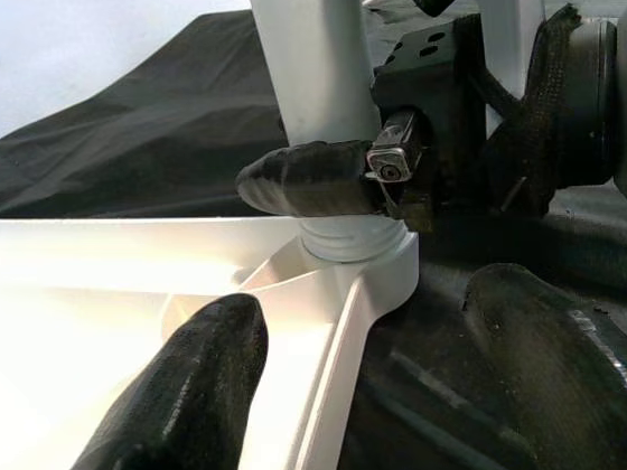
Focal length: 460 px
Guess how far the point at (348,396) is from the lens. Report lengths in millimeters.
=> 183mm.
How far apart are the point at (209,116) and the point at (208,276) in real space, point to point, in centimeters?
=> 21cm.
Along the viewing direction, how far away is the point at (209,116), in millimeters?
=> 410mm.
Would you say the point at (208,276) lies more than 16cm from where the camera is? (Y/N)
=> Y.
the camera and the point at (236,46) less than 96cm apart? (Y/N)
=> Y.
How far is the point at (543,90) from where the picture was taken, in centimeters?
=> 12cm.
